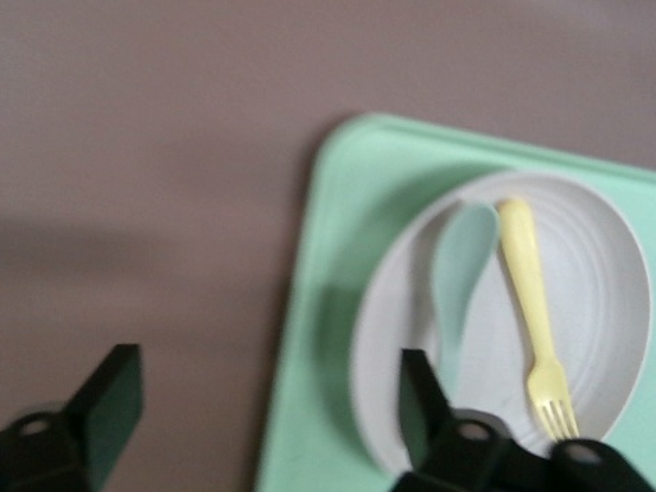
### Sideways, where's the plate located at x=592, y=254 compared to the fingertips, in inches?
right: 7.3

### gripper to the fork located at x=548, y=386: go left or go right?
right

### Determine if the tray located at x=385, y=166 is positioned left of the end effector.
No.

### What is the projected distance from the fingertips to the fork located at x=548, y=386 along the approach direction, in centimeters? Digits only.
15.0

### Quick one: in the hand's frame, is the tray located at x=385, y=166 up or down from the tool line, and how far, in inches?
up: 2.4

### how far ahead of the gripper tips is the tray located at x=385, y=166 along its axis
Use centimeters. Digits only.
12.8

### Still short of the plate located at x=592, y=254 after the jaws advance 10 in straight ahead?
No.

